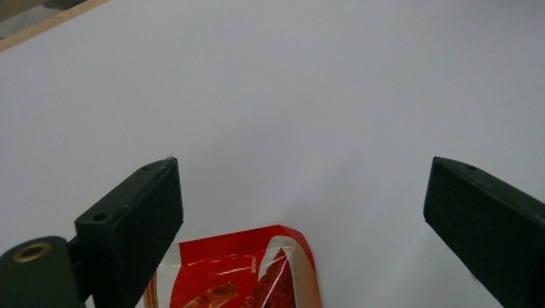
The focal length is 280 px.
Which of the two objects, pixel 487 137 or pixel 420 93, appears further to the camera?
pixel 420 93

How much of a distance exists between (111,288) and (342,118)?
0.16 metres

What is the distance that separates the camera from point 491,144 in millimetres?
164

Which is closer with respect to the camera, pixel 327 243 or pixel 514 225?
pixel 514 225

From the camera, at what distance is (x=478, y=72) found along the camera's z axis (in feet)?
0.65

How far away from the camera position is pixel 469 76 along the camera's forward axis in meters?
0.20

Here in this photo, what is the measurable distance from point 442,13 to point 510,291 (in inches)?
10.03

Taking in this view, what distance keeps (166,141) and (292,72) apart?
109 millimetres

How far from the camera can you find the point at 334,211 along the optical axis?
151mm

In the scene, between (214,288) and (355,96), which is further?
(355,96)

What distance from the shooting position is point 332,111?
7.59 inches

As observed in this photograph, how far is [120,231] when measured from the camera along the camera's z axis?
0.06m

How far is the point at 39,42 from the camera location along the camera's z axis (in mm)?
292

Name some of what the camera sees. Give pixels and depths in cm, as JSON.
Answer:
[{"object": "red snack packet", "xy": [244, 270], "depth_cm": 12.7}]

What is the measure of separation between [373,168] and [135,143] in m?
0.16

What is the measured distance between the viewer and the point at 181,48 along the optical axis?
25.8 centimetres

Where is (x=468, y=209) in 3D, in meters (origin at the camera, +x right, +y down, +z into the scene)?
(0.055, 0.016, 0.077)

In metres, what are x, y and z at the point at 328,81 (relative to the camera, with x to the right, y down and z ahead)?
(0.042, -0.055, 0.210)
